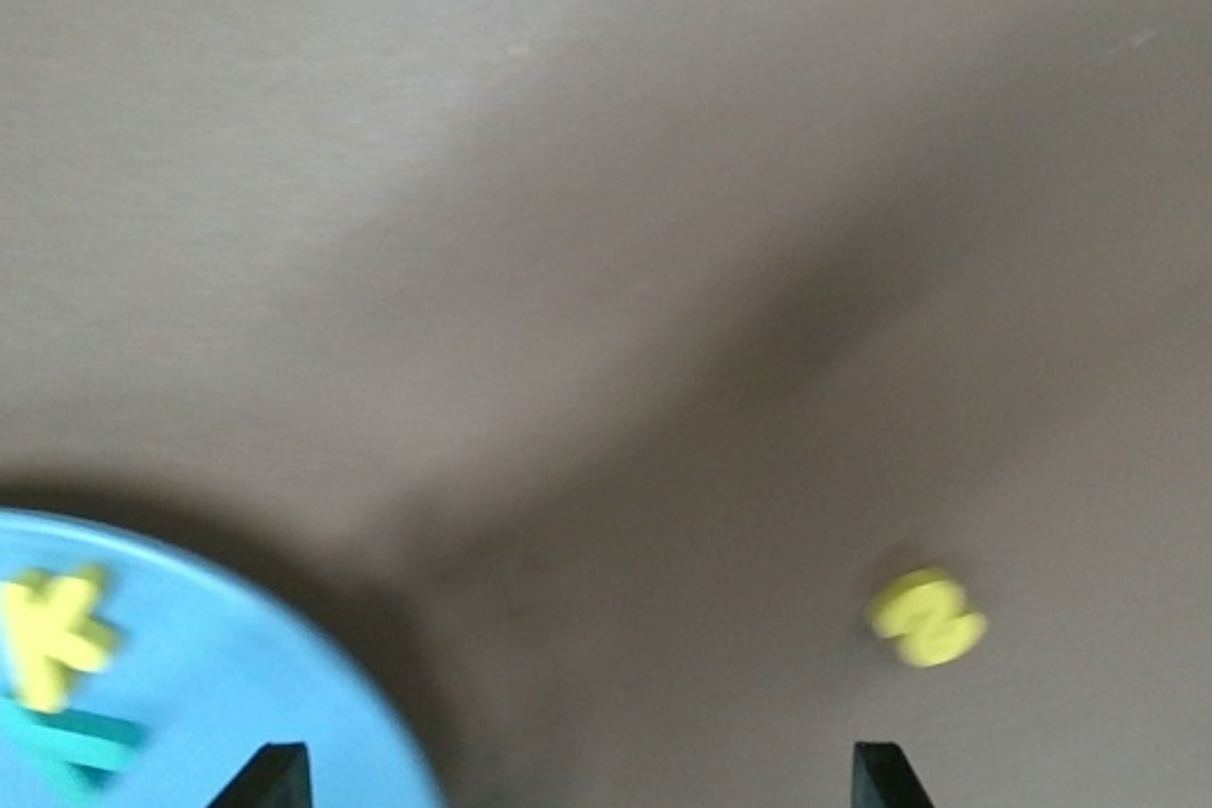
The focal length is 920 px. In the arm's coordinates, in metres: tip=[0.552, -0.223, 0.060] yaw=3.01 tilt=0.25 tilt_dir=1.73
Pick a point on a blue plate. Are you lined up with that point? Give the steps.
Blue plate: pixel (218, 672)
Where the gripper would land: (580, 579)
Error right in the picture ≈ -0.088 m
Error up in the picture ≈ -0.015 m
Picture right, in the arm's axes = (cos(yaw), sin(yaw)) = (cos(3.01), sin(3.01)) = (-0.991, 0.131)
Picture up, in the arm's axes = (-sin(yaw), cos(yaw)) = (-0.131, -0.991)
Move = error right × picture right + error up × picture up = -0.088 × (-0.991, 0.131) + (-0.015) × (-0.131, -0.991) = (0.089, 0.003) m
Target = tip + move = (0.552, -0.223) + (0.089, 0.003) = (0.641, -0.220) m
Distance to move = √(0.089² + 0.003²) = 0.089 m
Lined up (within 0.02 m)? 0.089 ≥ 0.02, so no
